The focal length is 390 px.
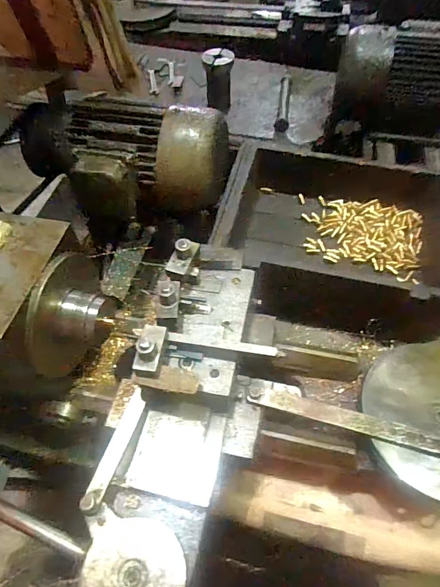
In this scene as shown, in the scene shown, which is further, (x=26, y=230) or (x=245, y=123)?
(x=245, y=123)

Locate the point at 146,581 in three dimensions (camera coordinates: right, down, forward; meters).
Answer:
(-0.069, 0.269, 0.365)

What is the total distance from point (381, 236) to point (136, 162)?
47.9 cm

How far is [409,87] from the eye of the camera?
2.500 feet

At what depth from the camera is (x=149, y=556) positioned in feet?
1.238

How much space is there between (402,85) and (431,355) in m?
0.549

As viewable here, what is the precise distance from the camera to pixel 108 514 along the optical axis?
0.400m

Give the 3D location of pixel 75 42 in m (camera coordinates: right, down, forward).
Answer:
(-0.260, -0.449, 0.701)

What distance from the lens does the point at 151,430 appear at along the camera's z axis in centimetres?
45.6

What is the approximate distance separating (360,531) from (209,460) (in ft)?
0.800

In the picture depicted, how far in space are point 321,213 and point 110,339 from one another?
0.502 metres

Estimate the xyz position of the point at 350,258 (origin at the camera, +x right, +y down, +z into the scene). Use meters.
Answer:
(0.249, -0.066, 0.744)

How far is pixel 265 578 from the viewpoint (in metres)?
0.643

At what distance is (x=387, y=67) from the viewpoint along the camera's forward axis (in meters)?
0.746

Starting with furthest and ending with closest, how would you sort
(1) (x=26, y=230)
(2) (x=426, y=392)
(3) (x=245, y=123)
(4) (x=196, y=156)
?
(3) (x=245, y=123), (4) (x=196, y=156), (2) (x=426, y=392), (1) (x=26, y=230)

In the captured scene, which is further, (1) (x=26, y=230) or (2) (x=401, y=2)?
(2) (x=401, y=2)

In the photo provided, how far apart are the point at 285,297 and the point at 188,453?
368 millimetres

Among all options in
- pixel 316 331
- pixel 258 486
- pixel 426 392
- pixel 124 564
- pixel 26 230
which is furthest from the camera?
pixel 316 331

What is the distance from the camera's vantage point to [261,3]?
1102 millimetres

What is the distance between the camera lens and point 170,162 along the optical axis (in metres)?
0.618

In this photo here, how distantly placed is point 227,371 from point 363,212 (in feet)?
1.704

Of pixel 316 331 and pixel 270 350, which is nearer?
pixel 270 350

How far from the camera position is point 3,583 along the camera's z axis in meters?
1.088
